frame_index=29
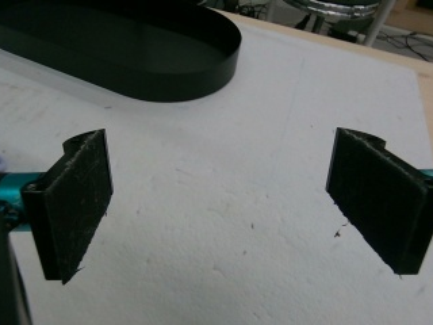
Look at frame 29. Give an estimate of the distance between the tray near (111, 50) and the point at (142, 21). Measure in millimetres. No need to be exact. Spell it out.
seventy-nine millimetres
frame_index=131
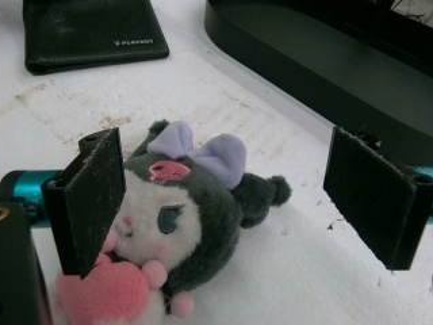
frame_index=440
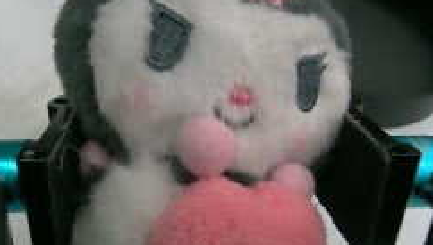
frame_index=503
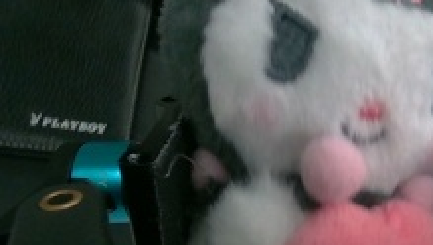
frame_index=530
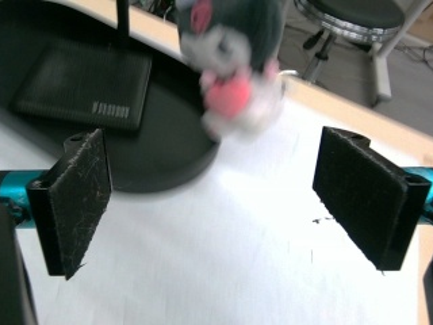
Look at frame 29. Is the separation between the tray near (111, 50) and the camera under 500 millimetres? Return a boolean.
true
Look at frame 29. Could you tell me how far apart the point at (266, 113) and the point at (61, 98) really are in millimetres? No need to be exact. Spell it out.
one hundred eighty-one millimetres
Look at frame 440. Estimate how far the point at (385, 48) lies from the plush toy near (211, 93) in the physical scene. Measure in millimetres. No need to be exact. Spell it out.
two hundred thirty-eight millimetres
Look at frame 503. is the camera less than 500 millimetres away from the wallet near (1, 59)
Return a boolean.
true
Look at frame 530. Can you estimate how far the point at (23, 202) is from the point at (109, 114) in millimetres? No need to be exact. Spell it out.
one hundred ninety-three millimetres
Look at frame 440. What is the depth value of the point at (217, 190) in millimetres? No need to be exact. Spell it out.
seventy-five millimetres
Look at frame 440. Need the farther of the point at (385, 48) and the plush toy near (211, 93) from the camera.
the point at (385, 48)
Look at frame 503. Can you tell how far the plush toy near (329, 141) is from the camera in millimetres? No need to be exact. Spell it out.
seventy-four millimetres
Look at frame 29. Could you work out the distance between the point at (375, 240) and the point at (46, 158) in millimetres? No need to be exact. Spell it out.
two hundred three millimetres
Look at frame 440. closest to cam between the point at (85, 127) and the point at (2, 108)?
the point at (85, 127)
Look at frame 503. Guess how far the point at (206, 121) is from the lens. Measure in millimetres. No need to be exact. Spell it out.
eighty-seven millimetres
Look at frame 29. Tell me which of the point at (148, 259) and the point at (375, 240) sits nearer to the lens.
the point at (375, 240)
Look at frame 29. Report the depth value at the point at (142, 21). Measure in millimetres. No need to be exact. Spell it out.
three hundred fifty-eight millimetres
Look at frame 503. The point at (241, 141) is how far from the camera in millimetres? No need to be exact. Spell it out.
eighty-two millimetres
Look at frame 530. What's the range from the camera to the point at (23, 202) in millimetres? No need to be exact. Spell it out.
seventy-four millimetres
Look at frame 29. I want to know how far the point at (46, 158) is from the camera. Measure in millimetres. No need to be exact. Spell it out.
two hundred one millimetres
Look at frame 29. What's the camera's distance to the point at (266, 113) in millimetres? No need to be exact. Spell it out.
two hundred sixty-seven millimetres
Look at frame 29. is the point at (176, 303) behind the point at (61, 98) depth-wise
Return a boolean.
false
